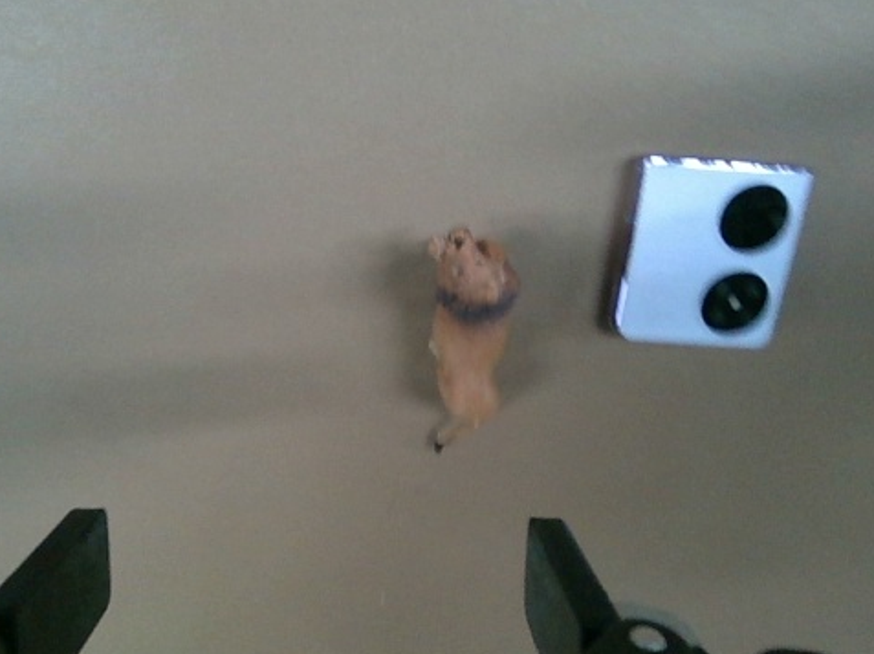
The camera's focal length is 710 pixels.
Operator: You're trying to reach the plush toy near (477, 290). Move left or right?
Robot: right
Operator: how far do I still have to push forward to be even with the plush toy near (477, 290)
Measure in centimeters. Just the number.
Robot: 10.5
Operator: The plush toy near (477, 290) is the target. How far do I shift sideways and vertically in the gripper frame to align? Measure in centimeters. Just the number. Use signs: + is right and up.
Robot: (5.3, 5.3)
